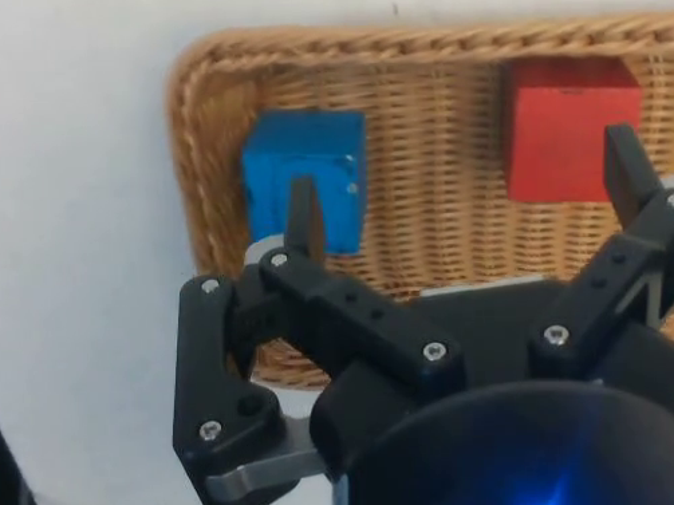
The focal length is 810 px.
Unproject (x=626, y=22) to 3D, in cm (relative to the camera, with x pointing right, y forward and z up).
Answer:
(10.9, 31.0, 8.7)

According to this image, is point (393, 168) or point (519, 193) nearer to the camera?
point (519, 193)

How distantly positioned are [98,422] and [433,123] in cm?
30.6

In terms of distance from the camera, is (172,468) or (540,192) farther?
(172,468)

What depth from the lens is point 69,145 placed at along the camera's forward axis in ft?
1.404

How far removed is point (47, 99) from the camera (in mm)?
414

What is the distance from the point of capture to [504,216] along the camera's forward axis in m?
0.419

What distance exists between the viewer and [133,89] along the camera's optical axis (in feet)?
1.338

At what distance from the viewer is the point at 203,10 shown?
0.383m

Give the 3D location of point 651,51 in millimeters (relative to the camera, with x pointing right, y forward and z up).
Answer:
(120, 314, 76)

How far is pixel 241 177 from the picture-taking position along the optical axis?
0.392m

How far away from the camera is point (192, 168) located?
355 mm

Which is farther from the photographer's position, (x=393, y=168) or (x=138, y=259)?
(x=138, y=259)

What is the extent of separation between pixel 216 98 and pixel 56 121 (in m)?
0.112

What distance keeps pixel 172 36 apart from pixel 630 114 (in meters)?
0.210

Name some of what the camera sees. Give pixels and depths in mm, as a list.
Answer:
- red block (567,122): 334 mm
- blue block (304,143): 356 mm
- woven basket (209,78): 337 mm

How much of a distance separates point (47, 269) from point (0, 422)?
0.138m

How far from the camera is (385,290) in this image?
0.448 meters
